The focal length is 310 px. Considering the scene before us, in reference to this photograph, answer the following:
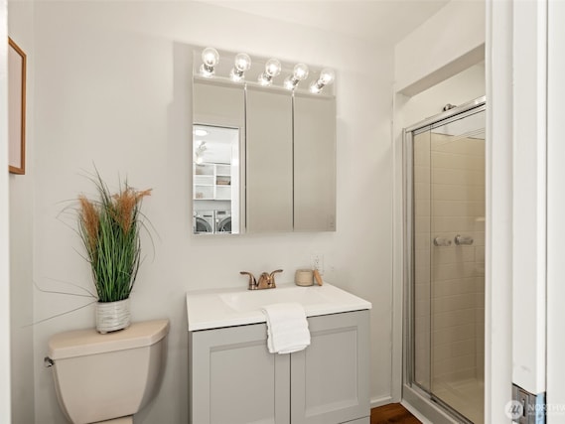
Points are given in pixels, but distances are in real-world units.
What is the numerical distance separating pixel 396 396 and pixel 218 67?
239 centimetres

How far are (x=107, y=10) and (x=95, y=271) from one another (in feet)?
4.25

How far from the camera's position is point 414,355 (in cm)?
208

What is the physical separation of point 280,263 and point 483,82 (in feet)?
7.06

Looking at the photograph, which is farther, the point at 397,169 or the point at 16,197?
the point at 397,169

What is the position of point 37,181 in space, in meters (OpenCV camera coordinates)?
(-1.15, -0.14, 1.42)

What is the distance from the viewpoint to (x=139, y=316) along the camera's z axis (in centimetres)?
156

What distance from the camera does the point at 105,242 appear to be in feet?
4.47

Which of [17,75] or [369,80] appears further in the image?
[369,80]

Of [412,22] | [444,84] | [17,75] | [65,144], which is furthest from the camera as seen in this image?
[444,84]

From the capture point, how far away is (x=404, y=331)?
2.13 metres

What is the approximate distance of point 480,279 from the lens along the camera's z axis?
1866 millimetres

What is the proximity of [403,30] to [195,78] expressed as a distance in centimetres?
138

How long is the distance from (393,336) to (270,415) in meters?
1.15

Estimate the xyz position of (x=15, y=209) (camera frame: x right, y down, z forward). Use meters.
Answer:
(-1.11, -0.01, 1.25)

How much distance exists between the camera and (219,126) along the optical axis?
5.57ft

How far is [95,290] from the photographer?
4.93ft

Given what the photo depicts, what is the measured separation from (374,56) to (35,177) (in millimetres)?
2127

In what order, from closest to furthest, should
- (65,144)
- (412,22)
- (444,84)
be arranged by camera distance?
(65,144) → (412,22) → (444,84)

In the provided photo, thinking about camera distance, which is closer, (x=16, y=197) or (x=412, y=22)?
(x=16, y=197)

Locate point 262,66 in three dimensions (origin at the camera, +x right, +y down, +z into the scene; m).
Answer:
(-0.12, -0.85, 1.79)

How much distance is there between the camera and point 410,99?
2.21 m

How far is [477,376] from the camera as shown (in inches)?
74.4
